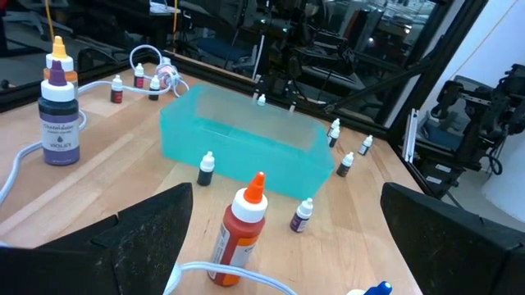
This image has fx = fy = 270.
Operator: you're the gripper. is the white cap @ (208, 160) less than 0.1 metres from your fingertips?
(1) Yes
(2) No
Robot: 2
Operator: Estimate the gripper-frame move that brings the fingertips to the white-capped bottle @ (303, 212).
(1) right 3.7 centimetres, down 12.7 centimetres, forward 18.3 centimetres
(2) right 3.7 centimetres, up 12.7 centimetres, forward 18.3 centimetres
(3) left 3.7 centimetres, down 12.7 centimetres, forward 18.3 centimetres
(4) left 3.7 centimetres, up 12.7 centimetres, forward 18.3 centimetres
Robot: 1
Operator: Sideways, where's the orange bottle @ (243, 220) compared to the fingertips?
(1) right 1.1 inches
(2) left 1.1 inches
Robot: 2
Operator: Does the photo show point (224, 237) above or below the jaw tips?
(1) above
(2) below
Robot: 2
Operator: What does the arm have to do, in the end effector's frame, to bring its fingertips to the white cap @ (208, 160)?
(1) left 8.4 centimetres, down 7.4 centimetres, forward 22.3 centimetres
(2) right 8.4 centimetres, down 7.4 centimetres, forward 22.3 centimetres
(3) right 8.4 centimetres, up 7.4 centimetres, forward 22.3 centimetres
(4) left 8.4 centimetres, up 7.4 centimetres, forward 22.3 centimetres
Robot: 1
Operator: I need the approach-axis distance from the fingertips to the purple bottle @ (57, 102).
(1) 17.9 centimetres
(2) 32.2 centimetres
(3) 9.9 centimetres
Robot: 1
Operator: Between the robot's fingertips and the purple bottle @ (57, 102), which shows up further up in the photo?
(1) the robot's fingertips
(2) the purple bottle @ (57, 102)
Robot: 2
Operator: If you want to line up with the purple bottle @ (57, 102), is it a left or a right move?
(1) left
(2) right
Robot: 1
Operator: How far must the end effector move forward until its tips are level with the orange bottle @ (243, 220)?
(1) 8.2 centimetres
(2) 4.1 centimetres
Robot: 1
